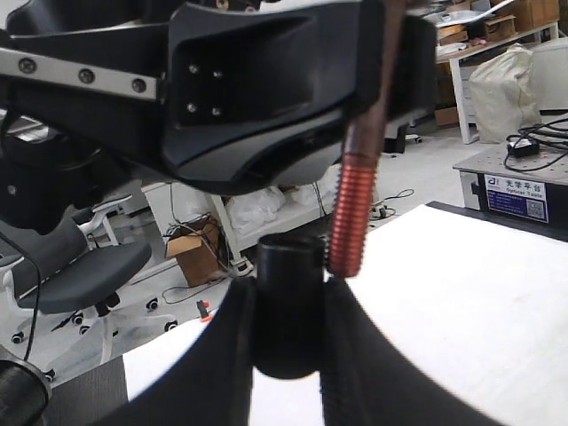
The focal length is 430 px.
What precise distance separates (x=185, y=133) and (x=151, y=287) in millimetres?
2899

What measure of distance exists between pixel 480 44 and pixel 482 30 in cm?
17.3

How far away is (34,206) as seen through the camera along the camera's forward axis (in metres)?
0.21

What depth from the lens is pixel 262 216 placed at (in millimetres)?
2738

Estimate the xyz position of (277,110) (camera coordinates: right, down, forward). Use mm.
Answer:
(-3, -23, 120)

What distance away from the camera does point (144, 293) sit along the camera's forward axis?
109.93 inches

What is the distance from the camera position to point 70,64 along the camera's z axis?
0.14 m

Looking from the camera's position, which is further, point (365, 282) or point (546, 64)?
point (546, 64)

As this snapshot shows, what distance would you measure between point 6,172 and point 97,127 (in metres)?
0.09

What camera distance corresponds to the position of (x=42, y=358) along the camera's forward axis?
2412 millimetres

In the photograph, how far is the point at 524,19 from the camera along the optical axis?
373.2 cm

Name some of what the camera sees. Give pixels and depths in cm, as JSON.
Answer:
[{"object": "sleeve", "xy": [289, 302], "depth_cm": 10.2}]

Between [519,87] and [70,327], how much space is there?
3510 mm

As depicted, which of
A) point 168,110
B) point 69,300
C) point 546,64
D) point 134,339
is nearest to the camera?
point 168,110

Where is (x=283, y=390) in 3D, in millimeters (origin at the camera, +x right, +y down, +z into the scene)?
(-5, 222, 487)

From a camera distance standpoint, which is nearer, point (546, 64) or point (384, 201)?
point (384, 201)

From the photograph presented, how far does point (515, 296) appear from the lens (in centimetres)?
52.7

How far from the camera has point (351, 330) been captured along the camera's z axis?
0.09 m
